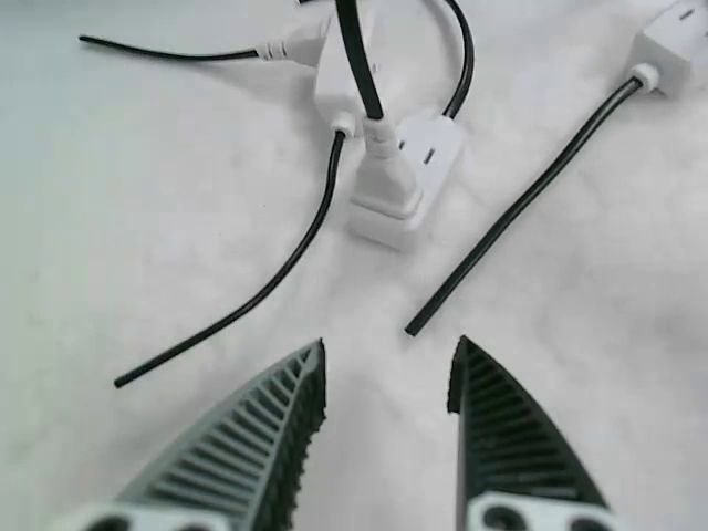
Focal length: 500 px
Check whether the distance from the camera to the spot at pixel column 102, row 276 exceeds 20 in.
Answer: no
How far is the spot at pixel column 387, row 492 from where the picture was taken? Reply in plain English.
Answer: From where the picture was taken, the spot at pixel column 387, row 492 is about 6.3 in away.
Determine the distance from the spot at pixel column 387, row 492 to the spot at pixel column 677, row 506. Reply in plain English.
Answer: The distance from the spot at pixel column 387, row 492 to the spot at pixel column 677, row 506 is 3.3 in.
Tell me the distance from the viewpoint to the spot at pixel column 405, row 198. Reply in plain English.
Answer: From the lens, the spot at pixel column 405, row 198 is about 6.7 in away.
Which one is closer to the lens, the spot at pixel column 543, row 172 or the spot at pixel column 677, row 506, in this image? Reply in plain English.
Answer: In the comparison between the spot at pixel column 543, row 172 and the spot at pixel column 677, row 506, the closer to the camera is the spot at pixel column 677, row 506.
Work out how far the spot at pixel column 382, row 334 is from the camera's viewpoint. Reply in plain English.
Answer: The spot at pixel column 382, row 334 sits 7.2 in from the camera.
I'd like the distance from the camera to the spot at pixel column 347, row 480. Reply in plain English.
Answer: The distance between the lens and the spot at pixel column 347, row 480 is 6.4 in.
